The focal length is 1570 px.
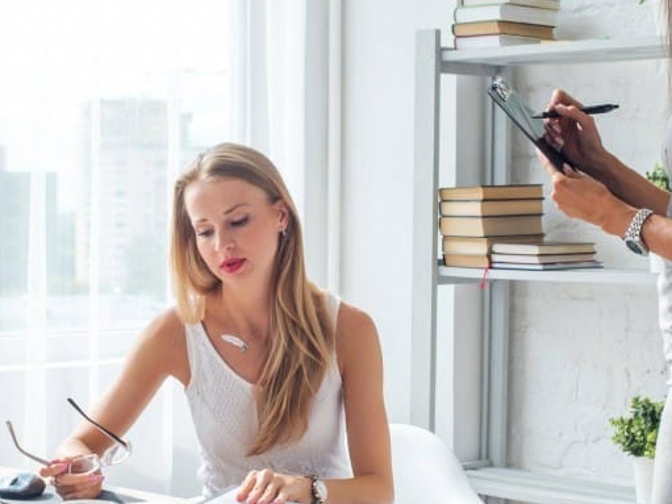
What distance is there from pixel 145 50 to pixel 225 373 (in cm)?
115

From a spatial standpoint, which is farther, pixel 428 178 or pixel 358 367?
pixel 428 178

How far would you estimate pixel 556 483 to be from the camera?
3.46 meters

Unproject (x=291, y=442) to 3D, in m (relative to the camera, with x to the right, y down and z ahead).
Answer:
(-0.07, 0.30, 2.48)

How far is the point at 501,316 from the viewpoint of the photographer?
3675mm

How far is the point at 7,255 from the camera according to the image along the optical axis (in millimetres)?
3192

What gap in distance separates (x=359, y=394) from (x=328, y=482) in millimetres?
233

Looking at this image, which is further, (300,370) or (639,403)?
(639,403)

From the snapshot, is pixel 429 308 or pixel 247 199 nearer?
pixel 247 199

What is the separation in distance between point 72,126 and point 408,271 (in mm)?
897

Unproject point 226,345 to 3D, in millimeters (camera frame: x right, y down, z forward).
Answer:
(-180, 154, 2581)

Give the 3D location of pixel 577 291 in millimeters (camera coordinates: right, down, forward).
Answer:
(544, 90, 3591)

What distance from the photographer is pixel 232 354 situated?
2.57 meters

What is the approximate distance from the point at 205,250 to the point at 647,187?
0.70 metres

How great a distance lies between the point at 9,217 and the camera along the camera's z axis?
3196 mm

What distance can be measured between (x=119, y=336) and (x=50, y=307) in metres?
0.19

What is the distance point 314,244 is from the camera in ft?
12.6

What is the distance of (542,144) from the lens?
247 centimetres

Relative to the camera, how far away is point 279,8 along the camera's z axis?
373 cm

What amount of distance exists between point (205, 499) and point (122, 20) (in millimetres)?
1498

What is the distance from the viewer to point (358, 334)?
2.56m
